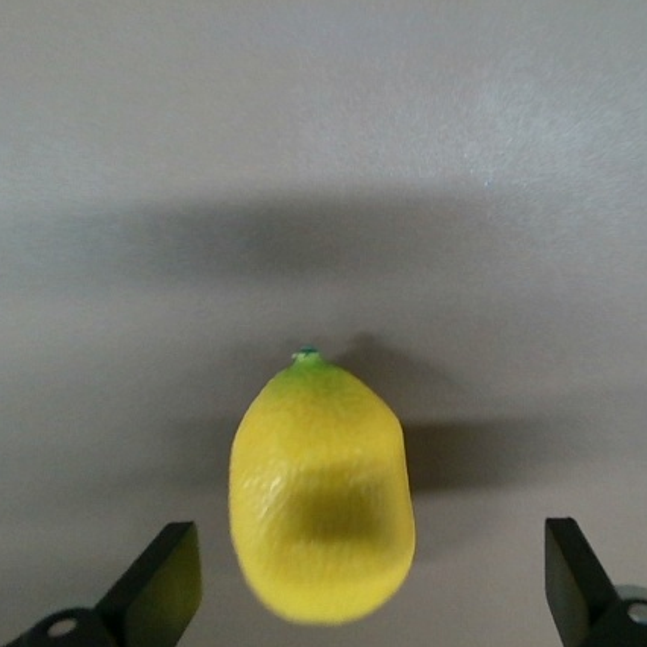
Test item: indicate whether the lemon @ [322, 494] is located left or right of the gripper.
left

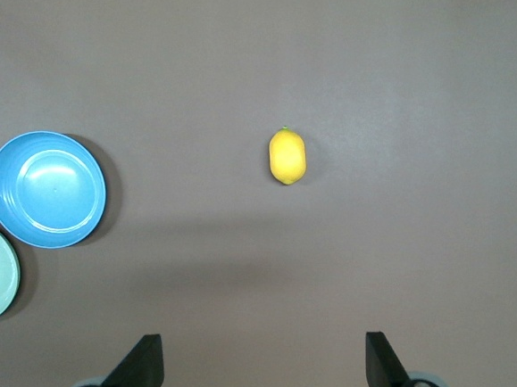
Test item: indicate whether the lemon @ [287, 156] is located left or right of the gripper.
right

